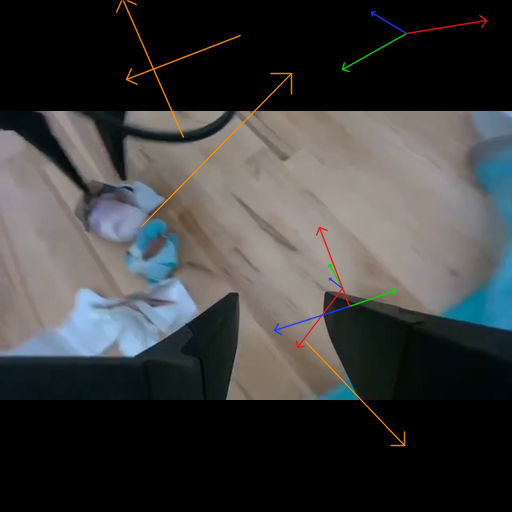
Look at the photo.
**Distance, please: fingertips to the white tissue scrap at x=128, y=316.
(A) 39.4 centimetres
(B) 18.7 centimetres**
(B)

